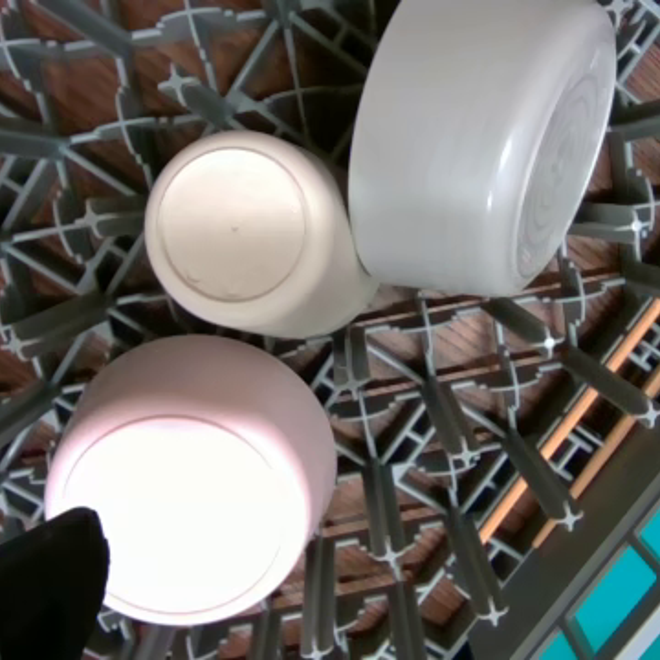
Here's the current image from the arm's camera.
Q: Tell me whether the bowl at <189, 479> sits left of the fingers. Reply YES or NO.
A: YES.
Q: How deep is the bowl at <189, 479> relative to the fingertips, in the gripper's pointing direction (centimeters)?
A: Around 9.8 cm.
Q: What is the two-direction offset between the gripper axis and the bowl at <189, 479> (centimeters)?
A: 7.3 cm left, then 7.0 cm down.
